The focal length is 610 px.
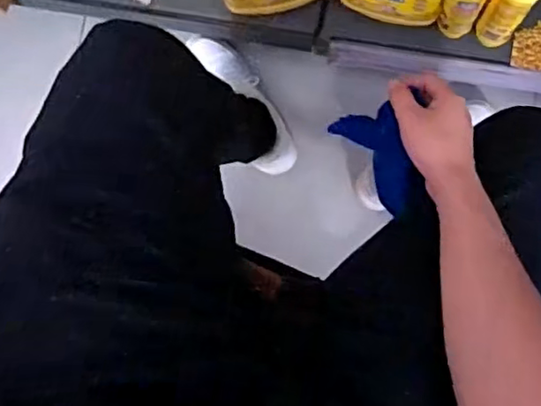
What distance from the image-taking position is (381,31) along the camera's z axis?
0.898 metres

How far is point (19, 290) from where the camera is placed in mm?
496

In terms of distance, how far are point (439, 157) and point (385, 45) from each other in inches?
18.84

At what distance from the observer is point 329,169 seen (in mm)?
1041

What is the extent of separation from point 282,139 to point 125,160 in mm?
492

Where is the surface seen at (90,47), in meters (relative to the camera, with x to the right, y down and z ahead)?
(-0.159, -0.147, 0.593)

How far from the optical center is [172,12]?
93.9 cm

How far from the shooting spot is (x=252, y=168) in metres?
1.008

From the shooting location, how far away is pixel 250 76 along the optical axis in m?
0.991

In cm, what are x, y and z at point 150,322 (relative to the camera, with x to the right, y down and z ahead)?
(-8.7, 8.9, 53.2)

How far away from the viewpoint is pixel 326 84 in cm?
102.2

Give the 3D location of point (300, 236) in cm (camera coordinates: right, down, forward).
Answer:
(5.7, 4.9, 104.3)

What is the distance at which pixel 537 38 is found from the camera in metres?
0.837

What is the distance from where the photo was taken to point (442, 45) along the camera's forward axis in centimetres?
89.1
